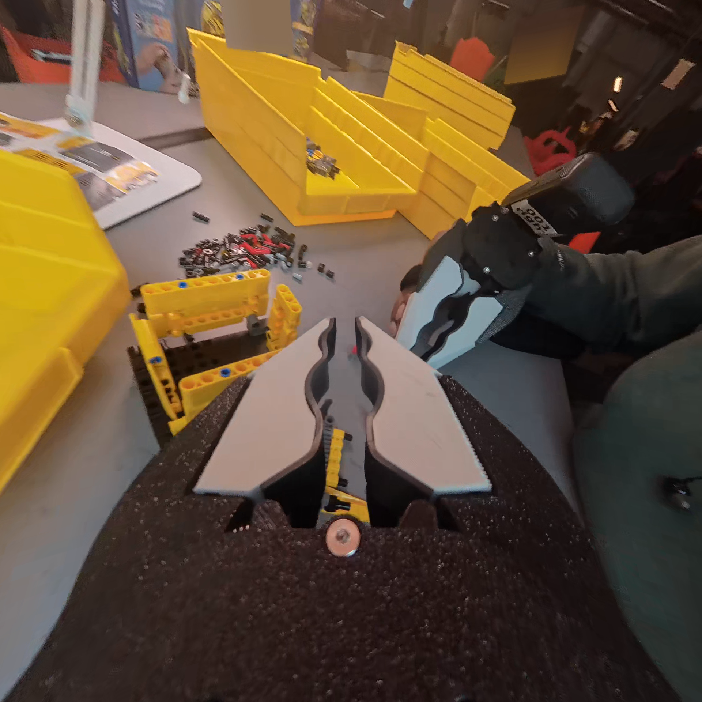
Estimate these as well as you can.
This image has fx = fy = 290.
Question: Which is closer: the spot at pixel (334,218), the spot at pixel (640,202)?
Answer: spot at pixel (334,218)

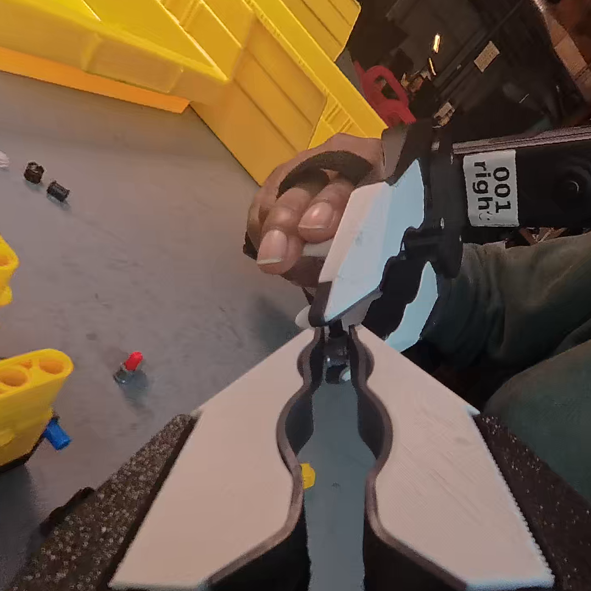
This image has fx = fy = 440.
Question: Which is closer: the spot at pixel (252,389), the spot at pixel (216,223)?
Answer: spot at pixel (252,389)

